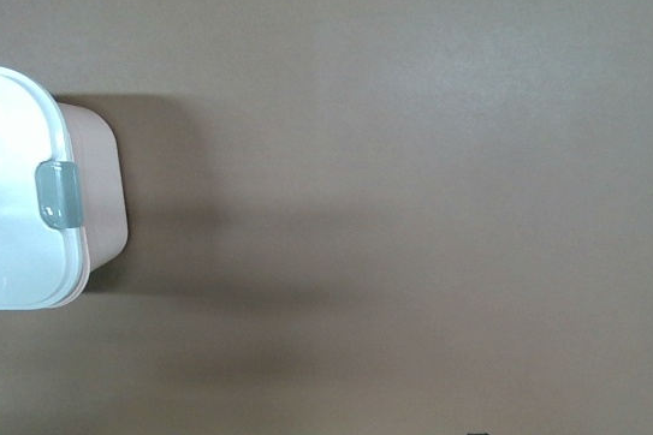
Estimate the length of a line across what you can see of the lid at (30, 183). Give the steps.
Actual size ≈ 23.0 cm
Endpoints: (30, 81), (30, 308)
Size in the image = 308 - 81 = 227 px
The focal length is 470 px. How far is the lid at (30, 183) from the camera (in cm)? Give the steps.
Distance = focal length * actual size / size in the image = 470 * 23.0 / 227 = 47.6 cm
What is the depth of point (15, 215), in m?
0.461
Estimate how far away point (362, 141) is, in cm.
57.4
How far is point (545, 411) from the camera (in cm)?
66.3
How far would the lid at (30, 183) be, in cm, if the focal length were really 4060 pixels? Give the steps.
Distance = focal length * actual size / size in the image = 4060 * 23.0 / 227 = 411.4 cm
